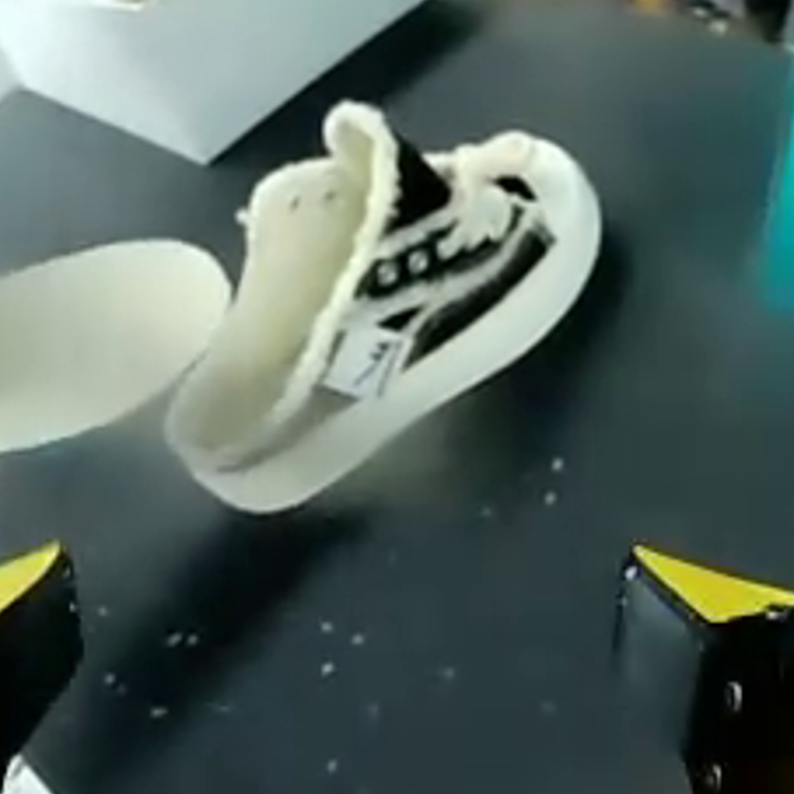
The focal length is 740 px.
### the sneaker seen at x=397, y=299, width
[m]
Around 0.141 meters

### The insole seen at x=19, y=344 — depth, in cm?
Around 28.8 centimeters

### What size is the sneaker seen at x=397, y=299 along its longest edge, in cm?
Around 23.6 centimeters

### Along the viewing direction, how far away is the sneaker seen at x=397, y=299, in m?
Around 0.322 meters

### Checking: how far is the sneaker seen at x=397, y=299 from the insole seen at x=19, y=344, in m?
Around 0.164 meters

